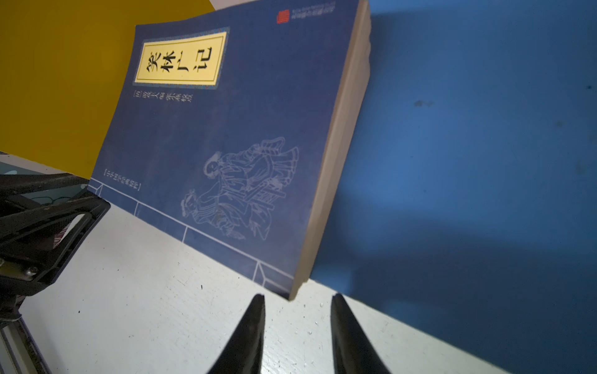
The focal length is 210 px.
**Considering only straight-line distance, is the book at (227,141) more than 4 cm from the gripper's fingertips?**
yes

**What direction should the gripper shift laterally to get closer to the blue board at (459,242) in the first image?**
right

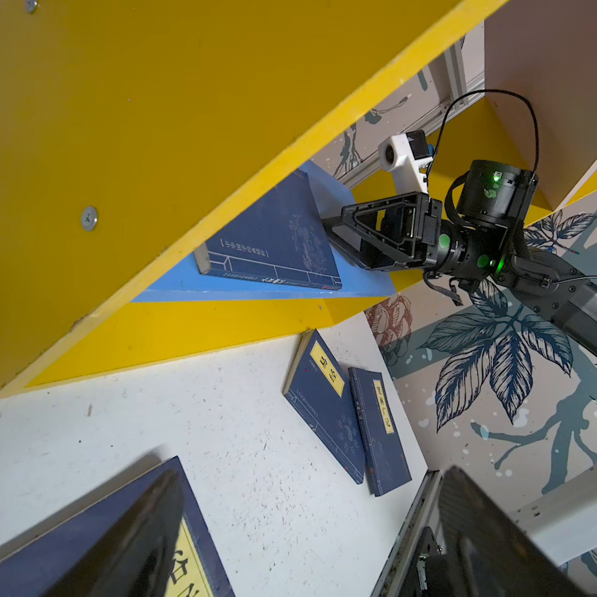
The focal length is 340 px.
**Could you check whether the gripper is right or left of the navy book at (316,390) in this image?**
left

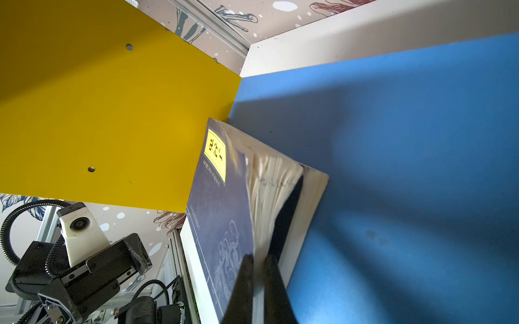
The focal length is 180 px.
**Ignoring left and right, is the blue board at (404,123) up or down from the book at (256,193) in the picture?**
up

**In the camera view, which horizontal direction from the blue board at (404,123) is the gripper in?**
left

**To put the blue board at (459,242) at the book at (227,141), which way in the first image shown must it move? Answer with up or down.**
up

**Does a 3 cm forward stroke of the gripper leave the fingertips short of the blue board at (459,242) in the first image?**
no

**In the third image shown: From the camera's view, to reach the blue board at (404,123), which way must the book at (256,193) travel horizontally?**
right

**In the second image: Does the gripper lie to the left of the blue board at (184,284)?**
no

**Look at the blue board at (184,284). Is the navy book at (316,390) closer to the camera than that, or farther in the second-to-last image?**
farther

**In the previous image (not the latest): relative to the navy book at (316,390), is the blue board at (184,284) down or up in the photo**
up

